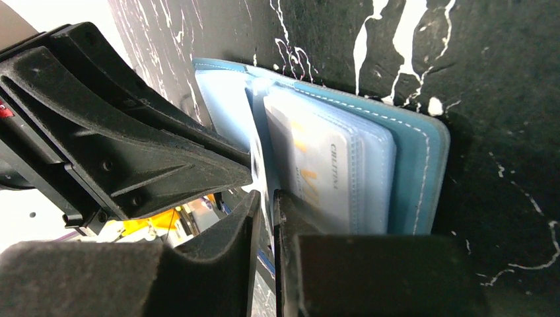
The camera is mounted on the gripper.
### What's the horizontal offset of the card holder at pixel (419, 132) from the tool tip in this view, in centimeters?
right: 4.2

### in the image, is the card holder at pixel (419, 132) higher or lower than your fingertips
higher

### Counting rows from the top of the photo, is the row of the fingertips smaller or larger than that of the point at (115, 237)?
smaller

